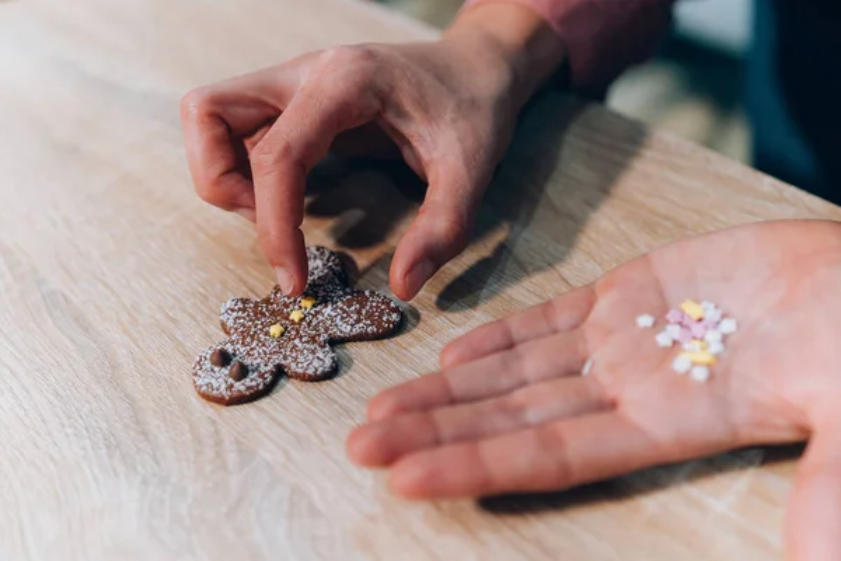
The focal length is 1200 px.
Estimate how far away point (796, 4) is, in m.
0.57
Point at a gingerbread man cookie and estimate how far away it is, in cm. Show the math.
Location: (290, 334)
Edges: (194, 383), (374, 292)
Apparent span = √((374 − 194)² + (383 − 292)²) = 202 px
Physical span ≈ 7.3 cm
Distance from the camera = focal length × physical span / apparent span = 1200 × 7.3 / 202 = 43.4 cm
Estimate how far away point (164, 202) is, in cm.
49.5
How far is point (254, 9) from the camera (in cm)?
61.0
